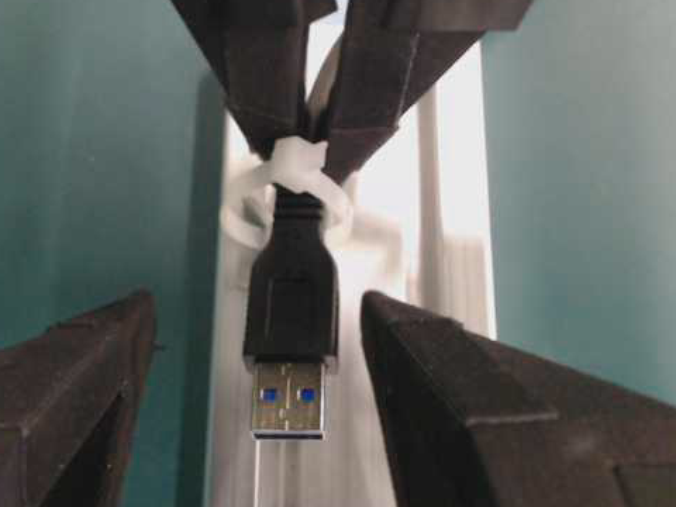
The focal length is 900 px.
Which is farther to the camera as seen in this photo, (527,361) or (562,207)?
(562,207)

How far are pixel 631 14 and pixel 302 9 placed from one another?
6.24 inches

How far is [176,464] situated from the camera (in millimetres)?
200

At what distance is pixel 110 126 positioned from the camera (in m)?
0.230

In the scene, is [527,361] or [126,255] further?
[126,255]

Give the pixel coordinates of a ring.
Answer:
(295, 176)

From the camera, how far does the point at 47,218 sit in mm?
220

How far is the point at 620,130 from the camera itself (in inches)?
9.17

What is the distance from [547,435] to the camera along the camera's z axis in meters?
0.087

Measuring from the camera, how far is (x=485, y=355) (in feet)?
0.368

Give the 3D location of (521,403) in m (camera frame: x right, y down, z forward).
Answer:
(0.019, 0.016, 0.094)

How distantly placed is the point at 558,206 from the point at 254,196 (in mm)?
83

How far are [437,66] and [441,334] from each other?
0.036m

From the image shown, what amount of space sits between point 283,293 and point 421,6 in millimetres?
67

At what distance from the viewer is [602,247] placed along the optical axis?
0.727 feet

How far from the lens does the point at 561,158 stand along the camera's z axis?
23.0cm

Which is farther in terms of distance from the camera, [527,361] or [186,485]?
[186,485]

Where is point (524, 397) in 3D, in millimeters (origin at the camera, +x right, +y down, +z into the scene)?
(20, 15, 96)
